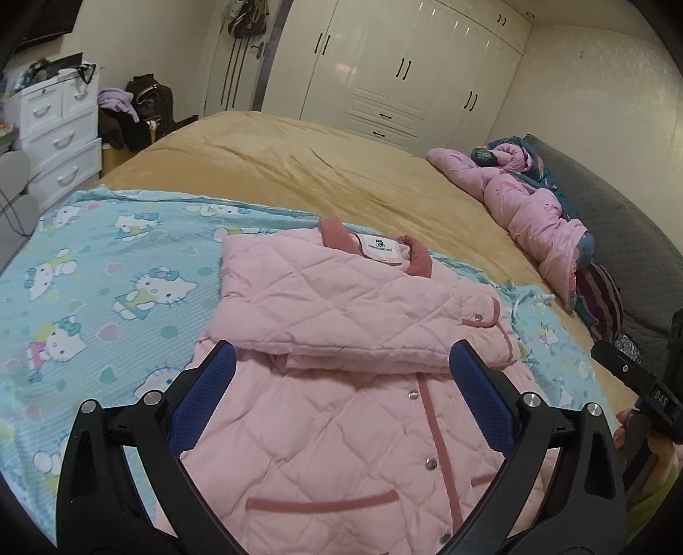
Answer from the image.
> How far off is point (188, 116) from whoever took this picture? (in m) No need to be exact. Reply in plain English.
Looks like 2.4 m.
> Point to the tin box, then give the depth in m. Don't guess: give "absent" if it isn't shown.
absent
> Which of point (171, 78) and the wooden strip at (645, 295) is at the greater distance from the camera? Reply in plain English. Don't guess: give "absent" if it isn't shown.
absent
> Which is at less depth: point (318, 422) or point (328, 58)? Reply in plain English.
Point (318, 422), it seems.
